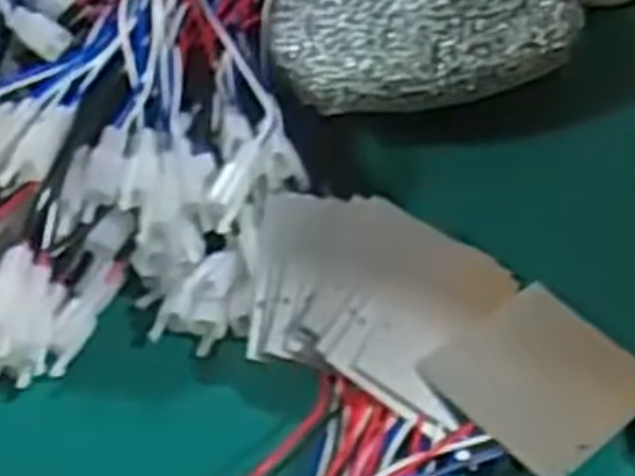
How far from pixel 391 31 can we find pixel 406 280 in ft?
0.387

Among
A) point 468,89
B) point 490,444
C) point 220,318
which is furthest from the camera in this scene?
point 468,89

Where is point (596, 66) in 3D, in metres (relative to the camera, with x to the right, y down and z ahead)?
(0.127, -0.078, 0.502)

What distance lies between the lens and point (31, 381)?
39.7 centimetres

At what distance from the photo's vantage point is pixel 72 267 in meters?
0.410

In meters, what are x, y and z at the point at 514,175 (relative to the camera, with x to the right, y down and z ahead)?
(0.082, -0.026, 0.461)

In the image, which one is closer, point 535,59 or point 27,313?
point 27,313

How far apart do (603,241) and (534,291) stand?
0.045 m

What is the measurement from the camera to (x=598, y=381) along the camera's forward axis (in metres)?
0.379

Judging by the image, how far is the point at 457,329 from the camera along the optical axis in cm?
38.5

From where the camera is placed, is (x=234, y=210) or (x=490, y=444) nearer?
(x=490, y=444)

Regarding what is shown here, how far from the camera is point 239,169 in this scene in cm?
40.9

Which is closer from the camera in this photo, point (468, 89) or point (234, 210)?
point (234, 210)

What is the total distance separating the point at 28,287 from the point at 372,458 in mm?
126

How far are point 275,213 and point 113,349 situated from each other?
7.6cm

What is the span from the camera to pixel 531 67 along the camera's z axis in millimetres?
456

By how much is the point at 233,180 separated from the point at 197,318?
51mm

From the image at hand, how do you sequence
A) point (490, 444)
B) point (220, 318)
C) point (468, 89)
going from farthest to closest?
point (468, 89), point (220, 318), point (490, 444)

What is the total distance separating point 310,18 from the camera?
468 mm

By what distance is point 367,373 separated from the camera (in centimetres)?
36.5

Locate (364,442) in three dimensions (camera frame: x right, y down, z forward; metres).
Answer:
(0.015, 0.065, 0.358)

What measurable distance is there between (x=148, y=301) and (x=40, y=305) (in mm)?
53

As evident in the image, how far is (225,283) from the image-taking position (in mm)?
405
